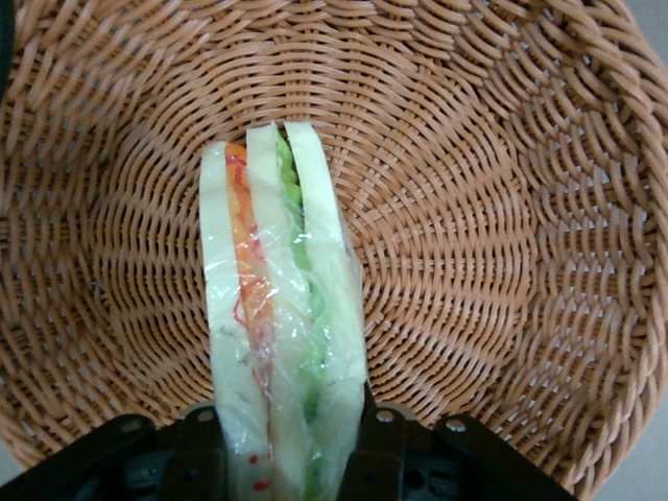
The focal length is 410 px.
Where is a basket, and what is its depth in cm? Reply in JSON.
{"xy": [501, 261], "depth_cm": 18.8}
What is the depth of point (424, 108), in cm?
18.1
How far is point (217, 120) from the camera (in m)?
0.183
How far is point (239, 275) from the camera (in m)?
0.127
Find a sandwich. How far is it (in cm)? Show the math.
Pixel: (282, 313)
Opposite edges: (208, 318), (361, 307)
Size in pixels = √((361 − 208)² + (318 − 307)²) = 153 px
True size ≈ 4.8 cm
Distance from the camera = focal length × true size / size in pixels = 410 × 4.8 / 153 = 12.9 cm
